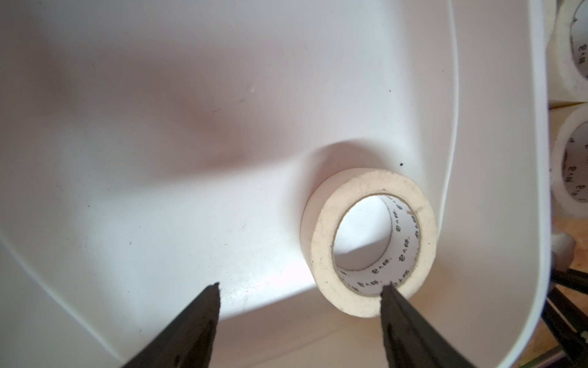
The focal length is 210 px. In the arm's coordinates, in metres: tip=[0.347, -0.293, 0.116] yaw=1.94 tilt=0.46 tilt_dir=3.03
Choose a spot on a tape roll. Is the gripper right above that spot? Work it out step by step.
Tape roll: pixel (352, 288)
Going straight down, the gripper lands at: (274, 233)
Offset right in the picture ≈ 0.058 m
Offset up in the picture ≈ -0.036 m
Picture right, in the arm's axes = (cos(yaw), sin(yaw)) = (cos(1.94), sin(1.94)) = (-0.361, 0.933)
Picture up, in the arm's axes = (-sin(yaw), cos(yaw)) = (-0.933, -0.361)
Move = offset right × picture right + offset up × picture up = 0.058 × (-0.361, 0.933) + (-0.036) × (-0.933, -0.361) = (0.013, 0.067) m
Target = tip + move = (0.347, -0.293) + (0.013, 0.067) = (0.360, -0.226) m
Length of the move = √(0.013² + 0.067²) = 0.068 m
Lined up (within 0.02 m)? 0.068 ≥ 0.02, so no
